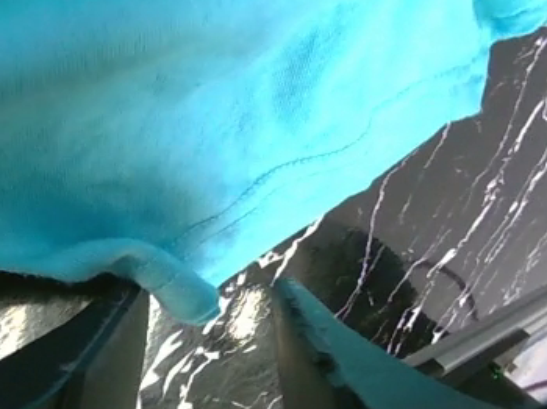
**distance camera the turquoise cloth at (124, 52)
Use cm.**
The estimated depth of the turquoise cloth at (124, 52) from the camera is 10.2 cm.

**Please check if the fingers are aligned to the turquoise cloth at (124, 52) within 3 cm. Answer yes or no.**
no

